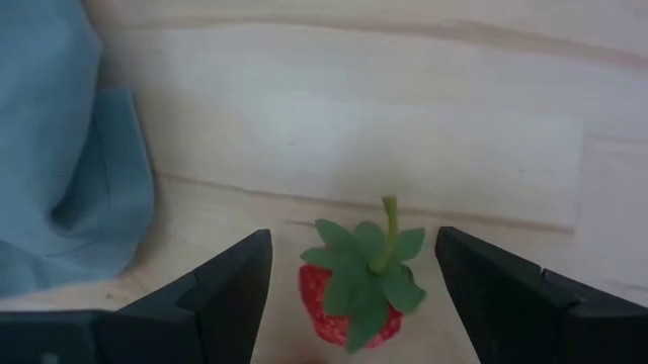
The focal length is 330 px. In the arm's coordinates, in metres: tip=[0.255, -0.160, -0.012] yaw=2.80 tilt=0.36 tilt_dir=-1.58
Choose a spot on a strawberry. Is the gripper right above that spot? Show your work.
Strawberry: pixel (356, 286)
Going straight down, the gripper lands at: (356, 240)
Gap right in the image ≈ 0.002 m
Gap up in the image ≈ -0.008 m
Image right, in the arm's axes = (cos(yaw), sin(yaw)) = (cos(2.80), sin(2.80)) = (-0.942, 0.335)
Image up, in the arm's axes = (-sin(yaw), cos(yaw)) = (-0.335, -0.942)
Move = gap right × image right + gap up × image up = 0.002 × (-0.942, 0.335) + (-0.008) × (-0.335, -0.942) = (0.001, 0.008) m
Target = tip + move = (0.255, -0.160) + (0.001, 0.008) = (0.256, -0.152) m
Length of the move = √(0.001² + 0.008²) = 0.008 m
Lined up (within 0.02 m)? 0.008 < 0.02, so yes
